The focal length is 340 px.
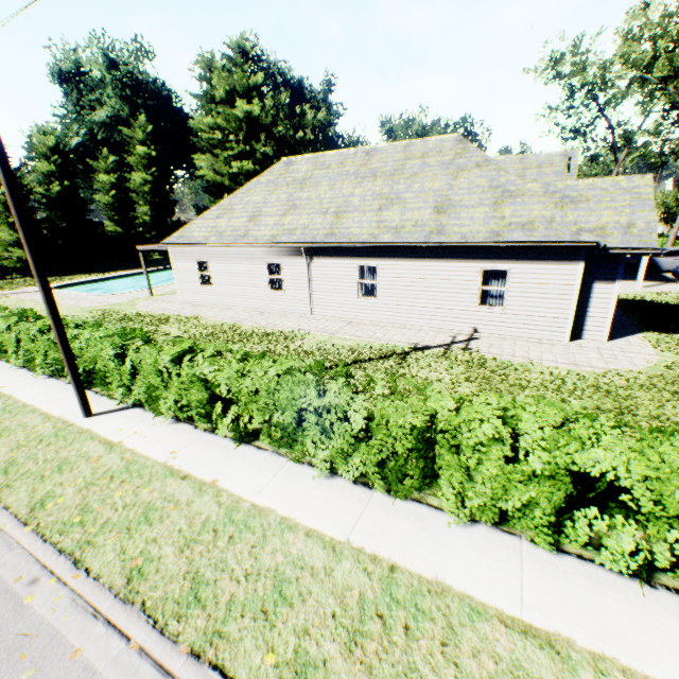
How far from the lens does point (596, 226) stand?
11.1m

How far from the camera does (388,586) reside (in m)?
4.28

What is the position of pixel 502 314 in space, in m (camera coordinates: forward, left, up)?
(12.66, -6.07, 0.93)

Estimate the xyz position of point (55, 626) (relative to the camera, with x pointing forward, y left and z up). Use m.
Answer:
(4.11, 3.44, -3.47)

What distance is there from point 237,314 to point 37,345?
828cm

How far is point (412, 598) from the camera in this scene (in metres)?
4.12

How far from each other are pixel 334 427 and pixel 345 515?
1.36 metres

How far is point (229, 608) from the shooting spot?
13.5 feet

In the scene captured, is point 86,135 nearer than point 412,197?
No

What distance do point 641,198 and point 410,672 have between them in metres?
14.4

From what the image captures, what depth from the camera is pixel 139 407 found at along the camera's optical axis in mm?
8711

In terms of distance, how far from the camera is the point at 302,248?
15.3 meters

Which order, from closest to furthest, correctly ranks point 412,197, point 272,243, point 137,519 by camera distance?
point 137,519
point 412,197
point 272,243

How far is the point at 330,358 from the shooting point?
1152cm

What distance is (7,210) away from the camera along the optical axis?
103 ft

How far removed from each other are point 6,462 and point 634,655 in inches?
410

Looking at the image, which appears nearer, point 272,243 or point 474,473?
point 474,473

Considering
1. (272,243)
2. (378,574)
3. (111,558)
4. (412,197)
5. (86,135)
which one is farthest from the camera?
(86,135)

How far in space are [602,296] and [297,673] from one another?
13.3m

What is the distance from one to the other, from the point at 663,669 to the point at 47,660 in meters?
6.53

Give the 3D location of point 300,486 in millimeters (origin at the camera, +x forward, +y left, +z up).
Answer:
(5938, 677, -2570)

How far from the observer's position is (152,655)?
3.79 meters

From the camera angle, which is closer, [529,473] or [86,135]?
[529,473]
